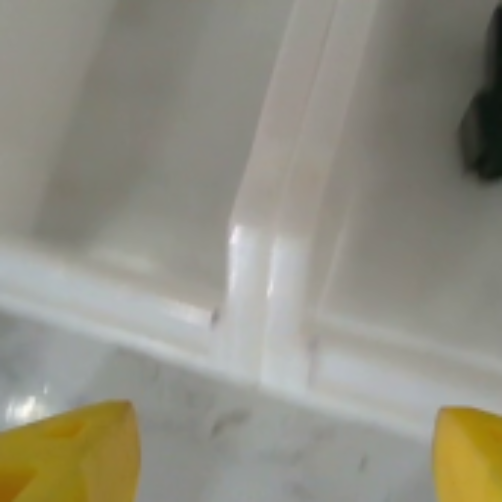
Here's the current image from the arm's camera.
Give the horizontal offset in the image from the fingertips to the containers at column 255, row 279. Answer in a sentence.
The off-center distance of the containers at column 255, row 279 from the gripper centerline is 0.8 centimeters left.
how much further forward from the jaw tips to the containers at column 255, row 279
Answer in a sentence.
The containers at column 255, row 279 lie ahead of the gripper tips, along the gripper axis, by 6.0 centimeters.
